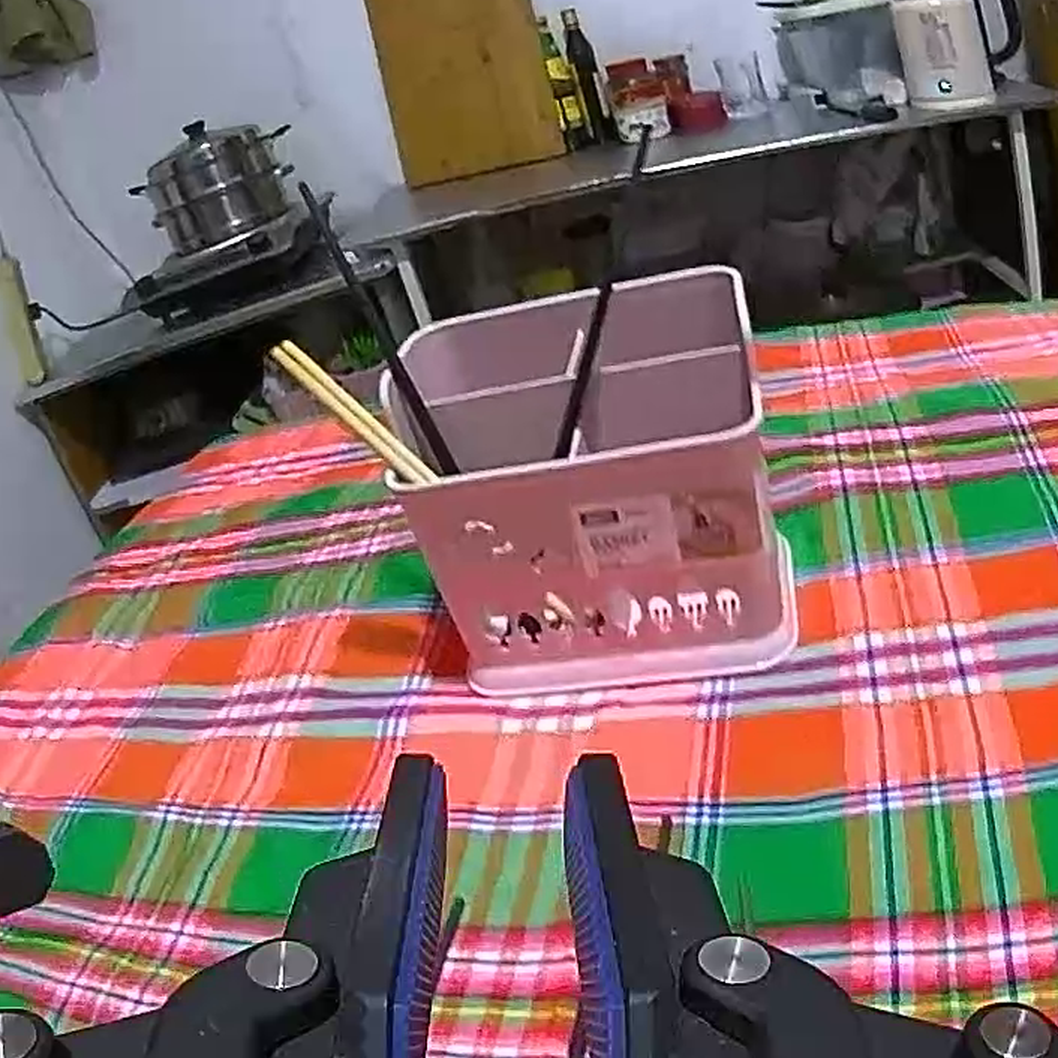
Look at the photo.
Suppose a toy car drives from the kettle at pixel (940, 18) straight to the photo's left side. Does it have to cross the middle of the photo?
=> yes
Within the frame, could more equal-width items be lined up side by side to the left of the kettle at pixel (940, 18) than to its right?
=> yes
